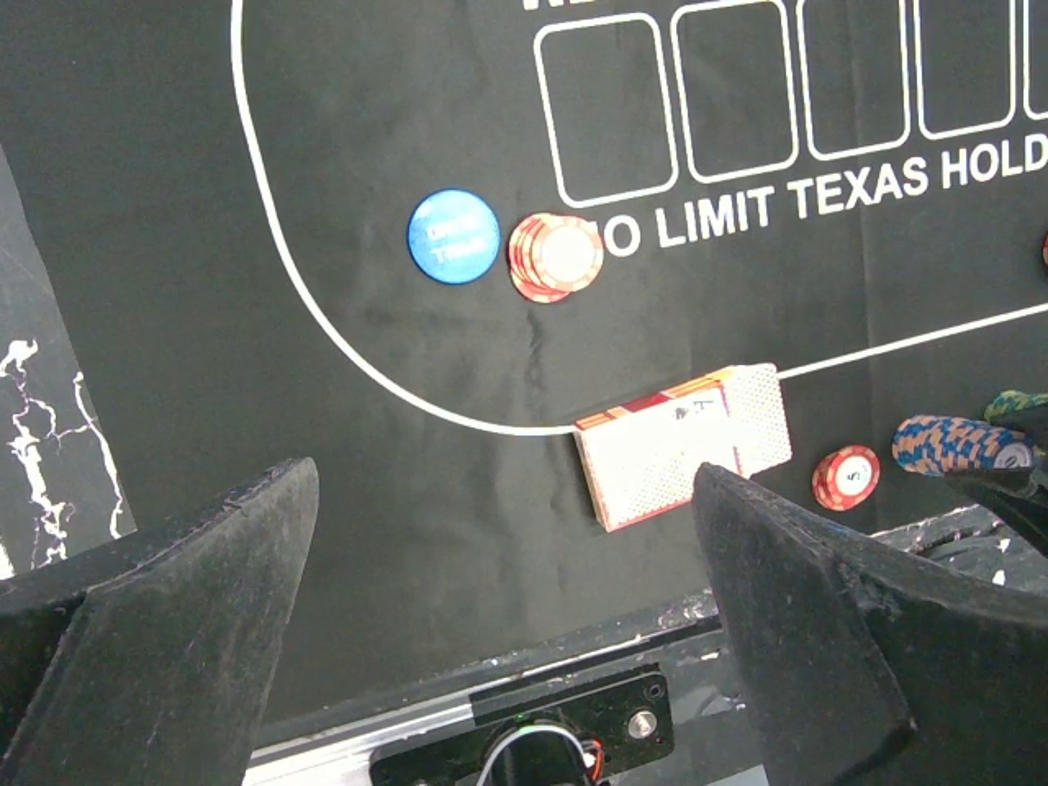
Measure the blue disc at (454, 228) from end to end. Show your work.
Actual size: about 4.9 cm
Edges: (454, 190), (454, 284)
Size in pixels = 284 - 190 = 94 px
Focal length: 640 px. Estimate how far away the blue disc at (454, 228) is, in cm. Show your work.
Depth = focal length * actual size / size in pixels = 640 * 4.9 / 94 = 33.4 cm
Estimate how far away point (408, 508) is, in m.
0.369
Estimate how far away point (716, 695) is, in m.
0.445
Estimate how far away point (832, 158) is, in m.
0.384
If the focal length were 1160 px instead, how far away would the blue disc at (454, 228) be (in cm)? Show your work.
Depth = focal length * actual size / size in pixels = 1160 * 4.9 / 94 = 60.5 cm
